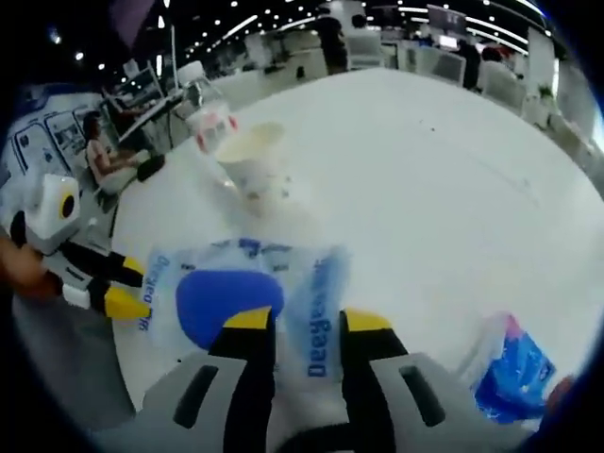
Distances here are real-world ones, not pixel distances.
How much is the distance from the point at 353,121 to the point at 293,56?
514.0cm.
Report the depth value at the point at 196,259.
18.7cm.
Which is closer to the camera if you compare the point at 160,338 and the point at 293,56?
The point at 160,338.
Tell me how far into the scene the point at 176,232 sits, measured from the camera.
22.9cm.
For this image, determine the depth of the point at 442,171.
20.9cm.
What distance is the point at 353,121 from the camera at?
32.6cm.
How far apart, point to point, are the point at 160,338 and the point at 196,259?
9.4cm.
Depth reading at the point at 387,350?
6.7cm.
